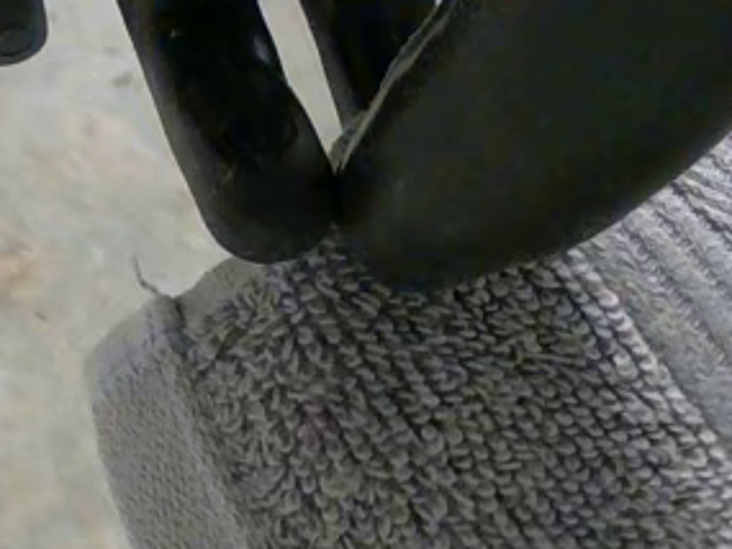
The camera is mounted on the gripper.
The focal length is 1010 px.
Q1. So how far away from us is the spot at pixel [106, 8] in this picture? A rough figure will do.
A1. 65 centimetres

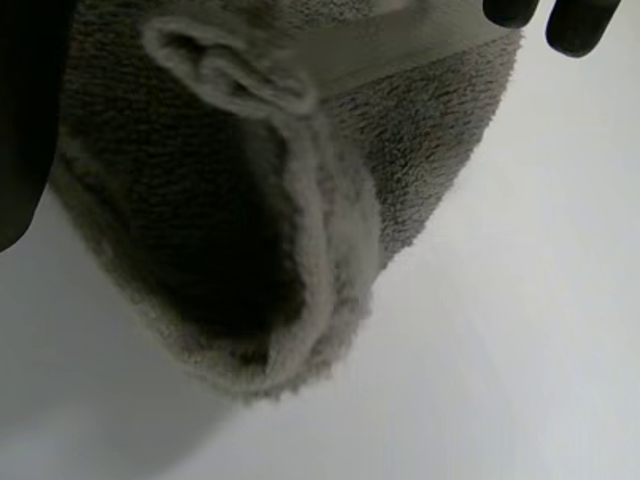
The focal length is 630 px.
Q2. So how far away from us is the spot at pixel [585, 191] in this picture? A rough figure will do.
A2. 32 centimetres

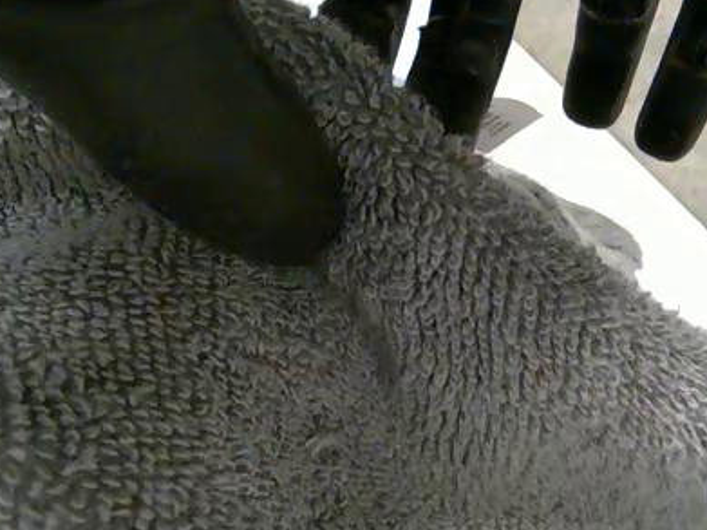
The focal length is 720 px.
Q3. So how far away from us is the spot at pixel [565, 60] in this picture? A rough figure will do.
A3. 74 centimetres

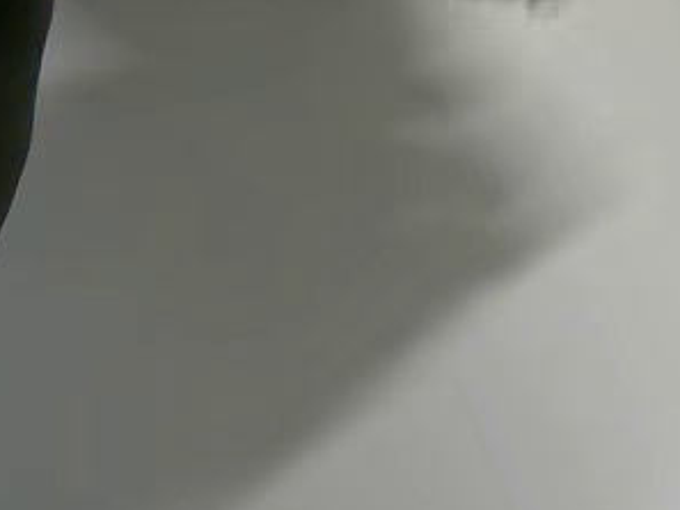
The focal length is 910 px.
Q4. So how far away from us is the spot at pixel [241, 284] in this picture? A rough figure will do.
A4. 18 centimetres

